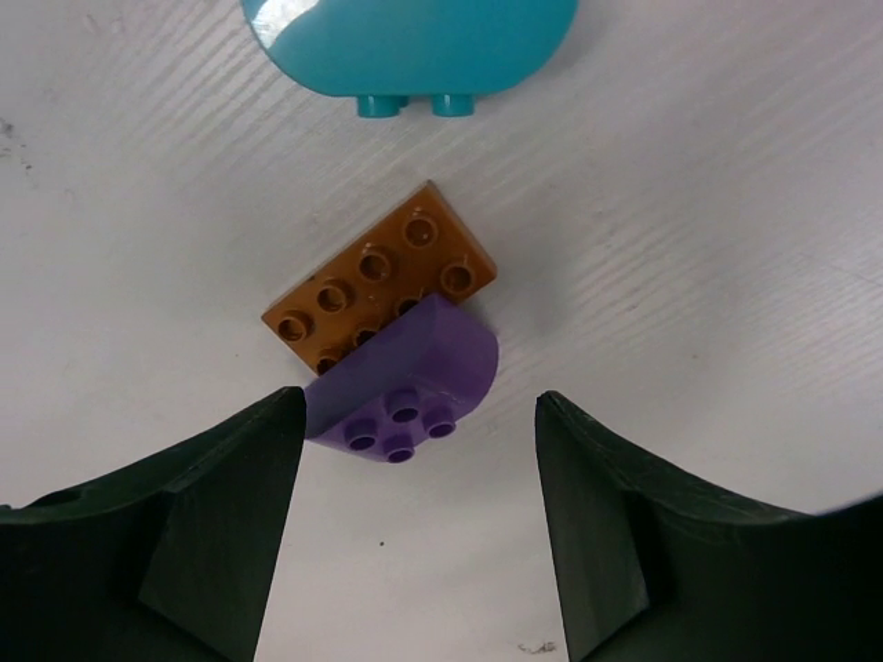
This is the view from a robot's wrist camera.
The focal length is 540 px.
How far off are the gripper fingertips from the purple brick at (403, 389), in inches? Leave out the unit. 0.4
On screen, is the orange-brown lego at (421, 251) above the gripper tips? yes
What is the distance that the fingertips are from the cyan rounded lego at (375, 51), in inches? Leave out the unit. 3.4
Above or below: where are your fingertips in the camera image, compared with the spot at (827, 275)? below
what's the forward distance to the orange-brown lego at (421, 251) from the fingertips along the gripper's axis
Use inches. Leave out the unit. 1.1
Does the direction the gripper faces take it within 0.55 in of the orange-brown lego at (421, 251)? no
